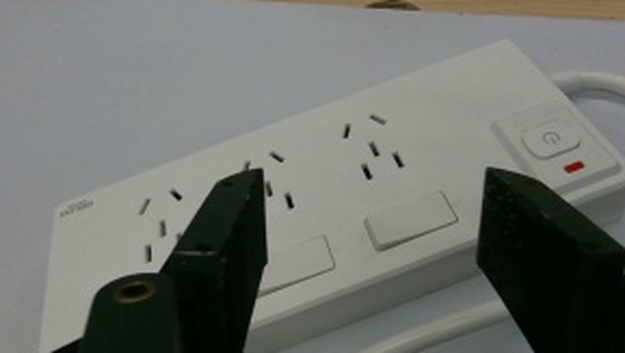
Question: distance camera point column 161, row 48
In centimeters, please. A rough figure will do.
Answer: 31

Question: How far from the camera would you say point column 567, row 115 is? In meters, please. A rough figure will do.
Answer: 0.17

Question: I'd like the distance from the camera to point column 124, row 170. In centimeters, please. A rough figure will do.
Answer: 25

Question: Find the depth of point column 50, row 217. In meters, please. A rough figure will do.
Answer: 0.24

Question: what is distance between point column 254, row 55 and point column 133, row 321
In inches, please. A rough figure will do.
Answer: 9

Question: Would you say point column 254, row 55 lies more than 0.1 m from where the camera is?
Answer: yes

